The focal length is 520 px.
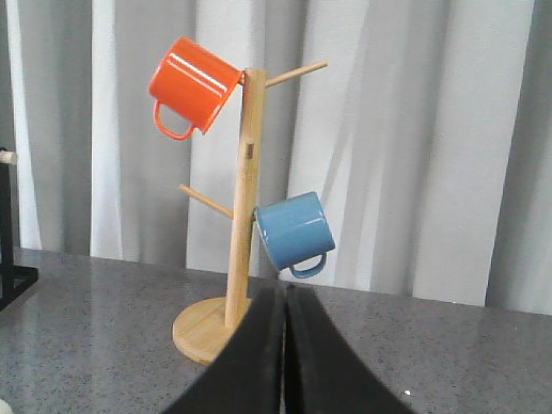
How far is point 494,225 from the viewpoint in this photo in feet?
2.17

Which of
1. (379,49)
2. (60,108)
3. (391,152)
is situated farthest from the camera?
(60,108)

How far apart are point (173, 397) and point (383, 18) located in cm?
46.2

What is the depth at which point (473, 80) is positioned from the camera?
612mm

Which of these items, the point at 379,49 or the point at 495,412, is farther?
the point at 379,49

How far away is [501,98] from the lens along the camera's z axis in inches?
23.99

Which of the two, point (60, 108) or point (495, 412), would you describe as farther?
point (60, 108)

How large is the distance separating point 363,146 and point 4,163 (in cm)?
40.5

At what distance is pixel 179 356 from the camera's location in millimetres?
538

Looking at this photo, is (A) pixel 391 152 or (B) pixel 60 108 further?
(B) pixel 60 108

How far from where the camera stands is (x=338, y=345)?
3.47 inches

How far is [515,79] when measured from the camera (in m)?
0.60

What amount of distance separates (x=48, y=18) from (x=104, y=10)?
0.09 meters

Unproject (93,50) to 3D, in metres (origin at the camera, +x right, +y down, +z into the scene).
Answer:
(-0.222, -0.191, 0.645)

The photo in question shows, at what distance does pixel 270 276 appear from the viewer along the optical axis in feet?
2.41

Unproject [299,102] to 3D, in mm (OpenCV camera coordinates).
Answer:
(29, -130, 653)

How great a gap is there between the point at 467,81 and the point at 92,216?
0.52 m

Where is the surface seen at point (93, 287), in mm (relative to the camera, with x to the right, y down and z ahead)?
(-226, 100, 658)

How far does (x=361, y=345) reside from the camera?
589 millimetres

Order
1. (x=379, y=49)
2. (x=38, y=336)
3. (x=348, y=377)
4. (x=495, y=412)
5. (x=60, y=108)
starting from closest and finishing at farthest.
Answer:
(x=348, y=377)
(x=495, y=412)
(x=38, y=336)
(x=379, y=49)
(x=60, y=108)

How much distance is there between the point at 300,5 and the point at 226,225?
29.8 cm

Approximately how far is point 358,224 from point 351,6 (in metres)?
0.27

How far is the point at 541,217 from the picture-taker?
0.66 metres
